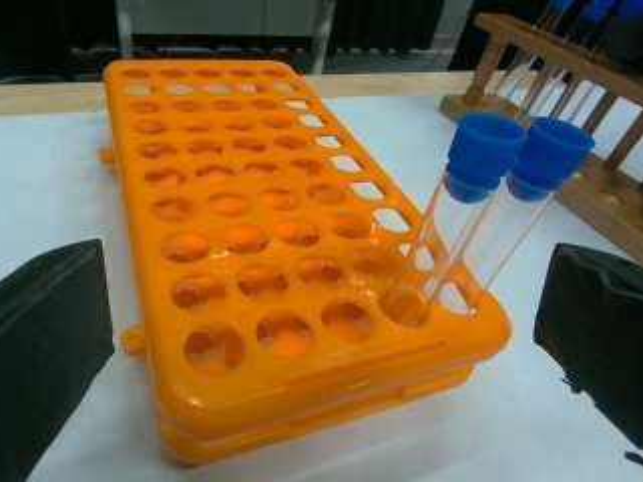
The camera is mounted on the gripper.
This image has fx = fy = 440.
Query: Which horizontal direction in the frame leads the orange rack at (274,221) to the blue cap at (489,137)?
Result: right
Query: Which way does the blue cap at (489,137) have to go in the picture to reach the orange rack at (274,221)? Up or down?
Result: down
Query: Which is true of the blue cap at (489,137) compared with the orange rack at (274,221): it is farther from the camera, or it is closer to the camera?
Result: closer
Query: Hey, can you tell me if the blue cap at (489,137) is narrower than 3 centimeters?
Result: yes
